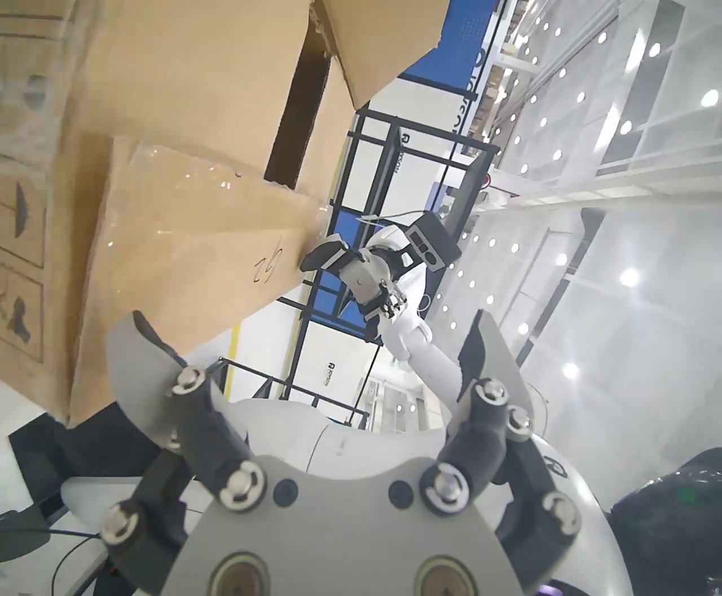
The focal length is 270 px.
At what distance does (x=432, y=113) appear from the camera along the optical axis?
2.620 metres

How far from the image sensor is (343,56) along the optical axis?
0.760 ft

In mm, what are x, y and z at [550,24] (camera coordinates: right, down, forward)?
(3140, -4242, 3624)

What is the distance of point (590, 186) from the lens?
381.9 cm

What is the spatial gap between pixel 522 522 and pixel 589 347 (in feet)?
17.091

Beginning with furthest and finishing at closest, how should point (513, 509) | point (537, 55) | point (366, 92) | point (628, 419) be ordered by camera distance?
1. point (537, 55)
2. point (628, 419)
3. point (366, 92)
4. point (513, 509)

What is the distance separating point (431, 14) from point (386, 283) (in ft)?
0.902

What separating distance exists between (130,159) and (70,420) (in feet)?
0.346

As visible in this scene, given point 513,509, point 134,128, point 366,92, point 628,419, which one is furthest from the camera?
point 628,419

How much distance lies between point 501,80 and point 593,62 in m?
1.347

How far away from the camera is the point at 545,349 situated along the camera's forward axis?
171.48 inches

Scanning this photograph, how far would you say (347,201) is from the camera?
3126mm

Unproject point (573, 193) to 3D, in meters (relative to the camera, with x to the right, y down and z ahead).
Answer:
(3.578, -1.715, 4.034)

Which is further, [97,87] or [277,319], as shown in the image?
[277,319]

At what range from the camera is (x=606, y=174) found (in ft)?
12.325

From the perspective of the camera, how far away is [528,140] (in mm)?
4797

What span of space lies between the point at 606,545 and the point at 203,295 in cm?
50.3

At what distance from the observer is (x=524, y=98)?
177.13 inches

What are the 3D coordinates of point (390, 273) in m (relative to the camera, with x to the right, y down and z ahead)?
(0.066, -0.043, 0.395)

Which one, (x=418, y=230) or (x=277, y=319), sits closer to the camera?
(x=418, y=230)

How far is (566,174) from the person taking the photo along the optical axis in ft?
13.509

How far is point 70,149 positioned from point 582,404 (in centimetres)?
528.9

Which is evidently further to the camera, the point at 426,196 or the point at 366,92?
the point at 426,196
